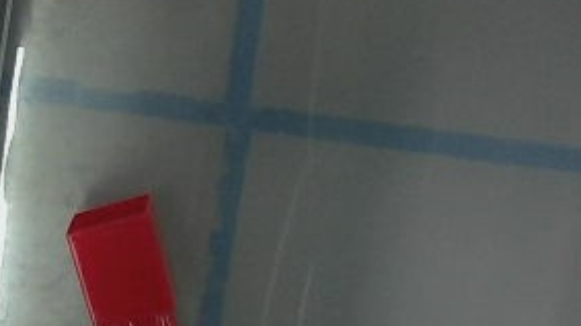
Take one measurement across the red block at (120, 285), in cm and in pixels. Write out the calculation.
True span ≈ 3.1 cm
Edge pixels: (85, 294), (169, 273)
Span in pixels = √((169 − 85)² + (294 − 273)²) = 87 px
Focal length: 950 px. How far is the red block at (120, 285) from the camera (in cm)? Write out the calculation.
Depth = focal length × true span / span in pixels = 950 × 3.1 / 87 = 33.9 cm
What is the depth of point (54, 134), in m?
0.37
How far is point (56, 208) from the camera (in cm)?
37.2
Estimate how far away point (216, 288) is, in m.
0.38
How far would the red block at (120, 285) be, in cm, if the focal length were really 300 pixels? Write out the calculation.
Depth = focal length × true span / span in pixels = 300 × 3.1 / 87 = 10.7 cm
